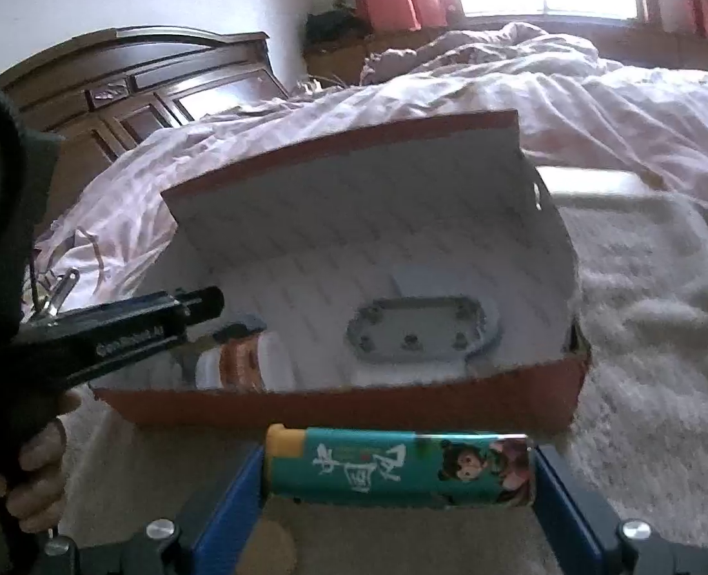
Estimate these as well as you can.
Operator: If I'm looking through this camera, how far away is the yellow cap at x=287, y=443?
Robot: The camera is 0.108 m from the yellow cap at x=287, y=443.
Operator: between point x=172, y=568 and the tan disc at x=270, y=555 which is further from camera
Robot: The tan disc at x=270, y=555 is the more distant one.
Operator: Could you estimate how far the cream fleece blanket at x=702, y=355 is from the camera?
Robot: Close to 0.145 m.
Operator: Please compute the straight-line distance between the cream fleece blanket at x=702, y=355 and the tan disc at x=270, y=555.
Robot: approx 0.236 m
